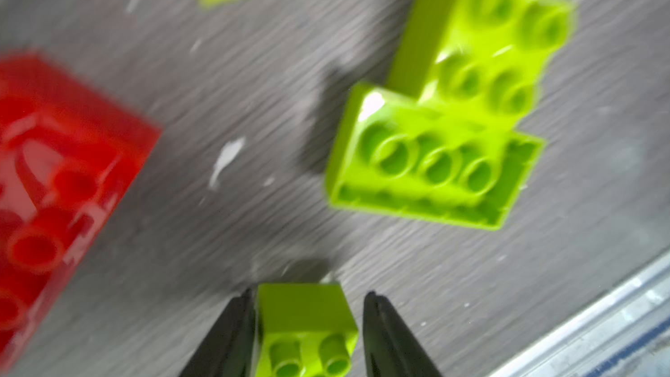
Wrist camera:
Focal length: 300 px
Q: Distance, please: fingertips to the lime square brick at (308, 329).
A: 0.6 centimetres
